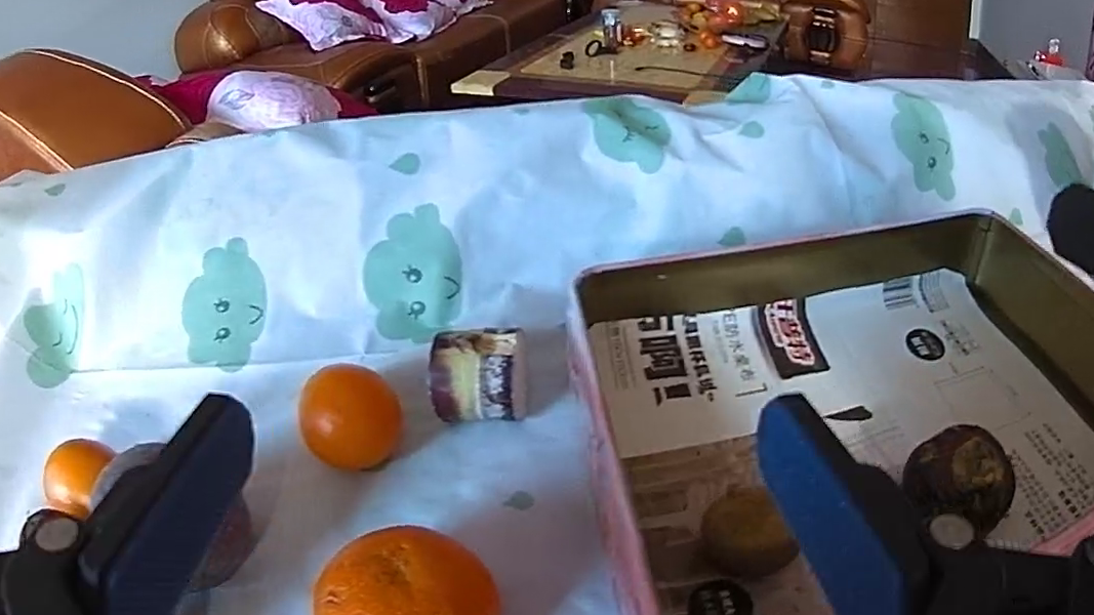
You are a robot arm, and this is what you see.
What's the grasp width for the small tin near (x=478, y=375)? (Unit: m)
It's about 0.033 meters across.

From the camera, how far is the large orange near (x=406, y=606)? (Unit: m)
I'd say 0.126 meters.

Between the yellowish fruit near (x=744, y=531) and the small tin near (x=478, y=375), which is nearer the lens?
The yellowish fruit is in front.

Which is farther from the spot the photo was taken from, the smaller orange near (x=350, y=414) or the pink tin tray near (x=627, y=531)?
The smaller orange, I'd say.

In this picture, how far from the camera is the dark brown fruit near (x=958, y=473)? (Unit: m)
It's about 0.138 meters away.

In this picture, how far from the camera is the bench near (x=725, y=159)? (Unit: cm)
It's about 28.7 centimeters away.

